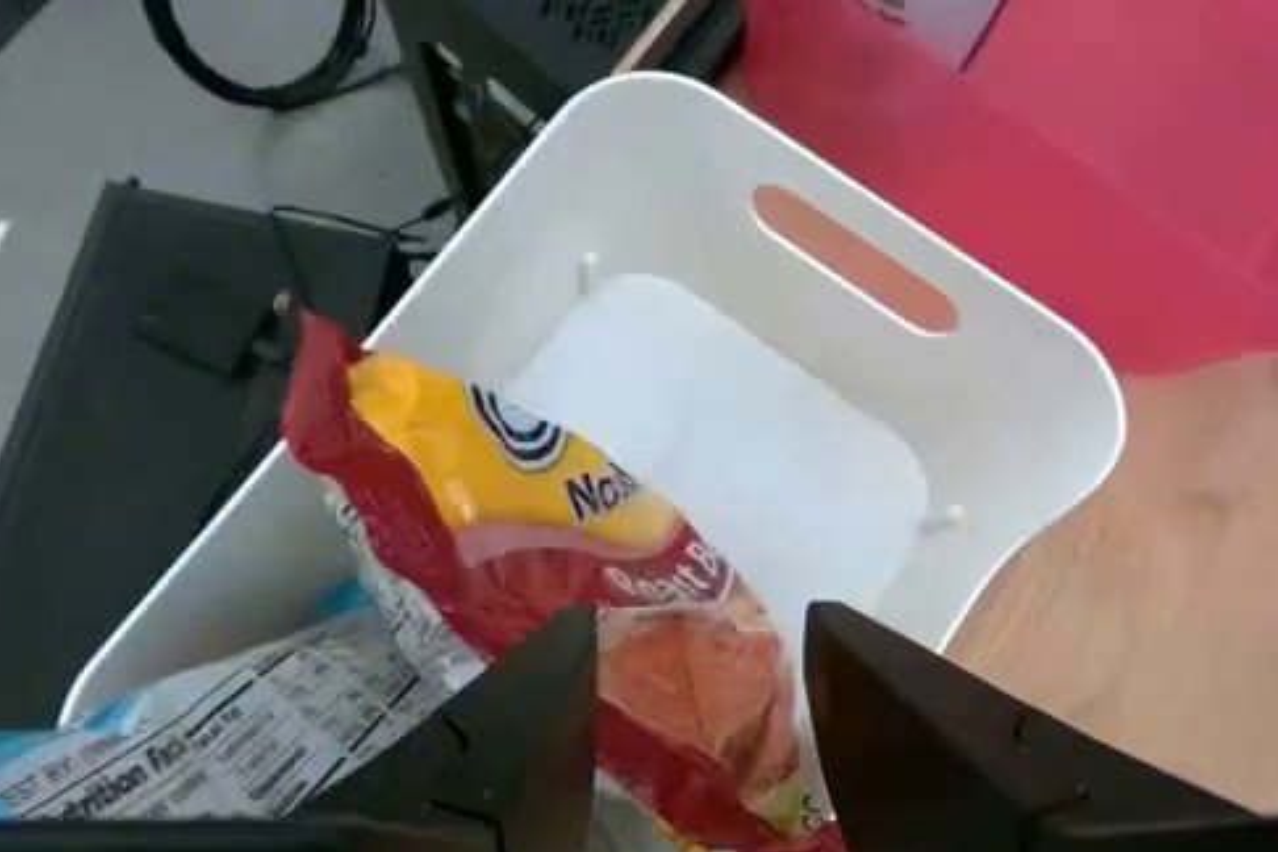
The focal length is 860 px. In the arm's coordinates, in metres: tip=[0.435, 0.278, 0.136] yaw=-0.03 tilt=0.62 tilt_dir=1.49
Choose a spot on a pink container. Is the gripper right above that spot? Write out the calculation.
Pink container: at (1174, 156)
Going straight down, the gripper lands at: (680, 644)
Offset right in the image ≈ 0.177 m
Offset up in the image ≈ 0.166 m
Image right, in the arm's axes = (cos(yaw), sin(yaw)) = (cos(-0.03), sin(-0.03)) = (1.000, -0.030)
Image up, in the arm's axes = (-sin(yaw), cos(yaw)) = (0.030, 1.000)
Move = offset right × image right + offset up × image up = 0.177 × (1.000, -0.030) + 0.166 × (0.030, 1.000) = (0.182, 0.161) m
New position = tip + move = (0.435, 0.278) + (0.182, 0.161) = (0.617, 0.439) m
Distance to move = √(0.182² + 0.161²) = 0.243 m
Lined up (within 0.02 m)? 0.243 ≥ 0.02, so no
